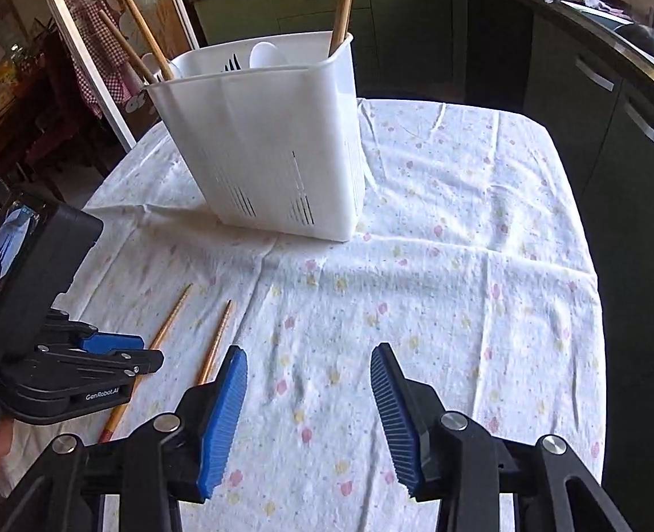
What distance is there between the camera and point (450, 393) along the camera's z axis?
20.7cm

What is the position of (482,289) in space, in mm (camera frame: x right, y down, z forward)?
(117, 17, 245)

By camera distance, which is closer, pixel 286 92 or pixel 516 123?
pixel 286 92

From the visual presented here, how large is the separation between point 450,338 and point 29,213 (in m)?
0.27

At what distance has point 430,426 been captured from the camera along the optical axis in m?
0.07

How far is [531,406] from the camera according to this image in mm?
190

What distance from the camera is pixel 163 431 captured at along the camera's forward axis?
2.72 inches

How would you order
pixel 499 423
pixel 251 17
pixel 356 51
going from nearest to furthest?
1. pixel 499 423
2. pixel 251 17
3. pixel 356 51

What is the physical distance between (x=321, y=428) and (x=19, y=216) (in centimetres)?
21.5

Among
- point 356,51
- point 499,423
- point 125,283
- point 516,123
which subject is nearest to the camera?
point 499,423

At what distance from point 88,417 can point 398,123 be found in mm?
441

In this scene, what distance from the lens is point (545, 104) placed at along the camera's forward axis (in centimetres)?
71.3

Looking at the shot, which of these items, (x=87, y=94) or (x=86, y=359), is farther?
(x=87, y=94)

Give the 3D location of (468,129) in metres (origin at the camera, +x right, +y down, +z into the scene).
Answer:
(0.167, -0.159, 0.366)

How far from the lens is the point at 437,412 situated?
0.08 m

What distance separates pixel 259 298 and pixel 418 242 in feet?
0.44

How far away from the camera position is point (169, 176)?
1.296ft

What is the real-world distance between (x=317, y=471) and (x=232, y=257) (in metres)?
0.18

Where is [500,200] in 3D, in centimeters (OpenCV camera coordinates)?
(16.1, -6.1, 29.4)

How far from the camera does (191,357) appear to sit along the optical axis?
24.8cm

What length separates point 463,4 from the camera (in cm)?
111.2

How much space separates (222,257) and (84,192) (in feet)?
6.71

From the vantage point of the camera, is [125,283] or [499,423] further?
[125,283]
